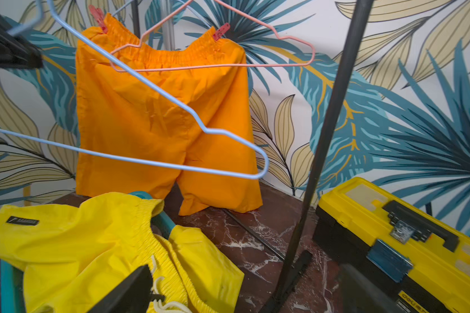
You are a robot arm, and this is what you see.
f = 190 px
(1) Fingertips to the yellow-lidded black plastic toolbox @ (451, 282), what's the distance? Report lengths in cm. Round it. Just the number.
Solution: 44
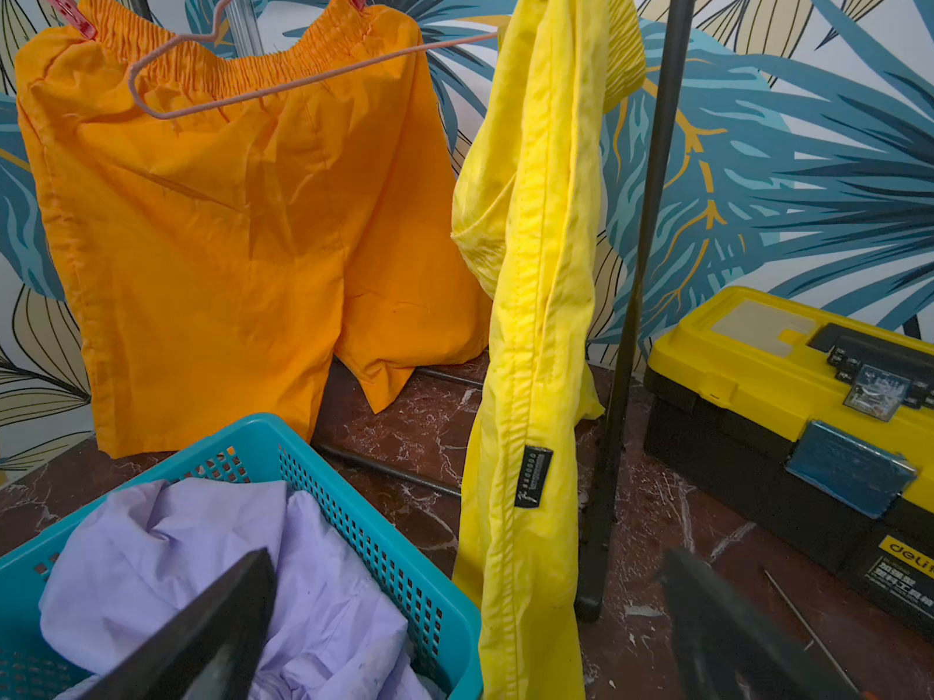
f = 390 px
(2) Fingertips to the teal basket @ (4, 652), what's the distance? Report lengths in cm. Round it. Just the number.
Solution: 44
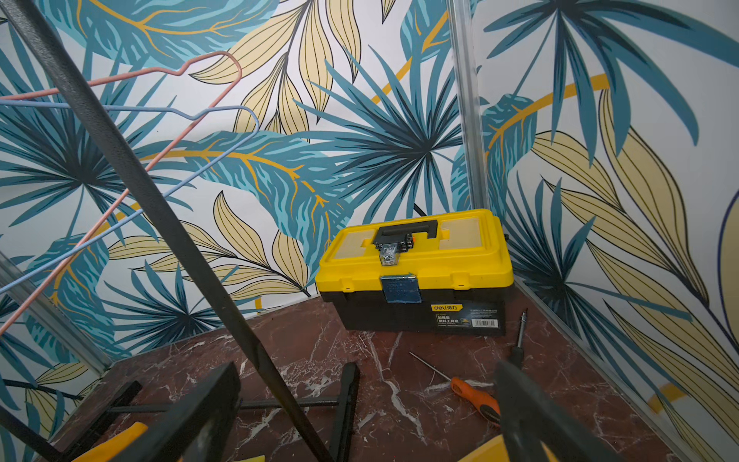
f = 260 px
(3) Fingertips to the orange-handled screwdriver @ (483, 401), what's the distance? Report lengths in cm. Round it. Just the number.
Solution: 38
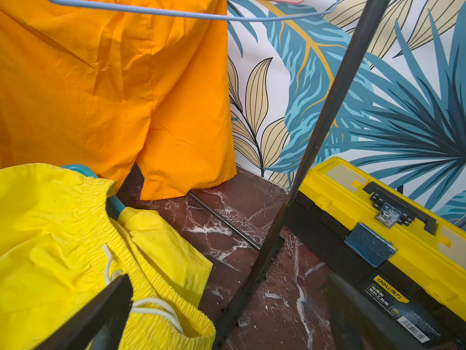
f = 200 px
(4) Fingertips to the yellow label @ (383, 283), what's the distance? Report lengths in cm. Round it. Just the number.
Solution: 44
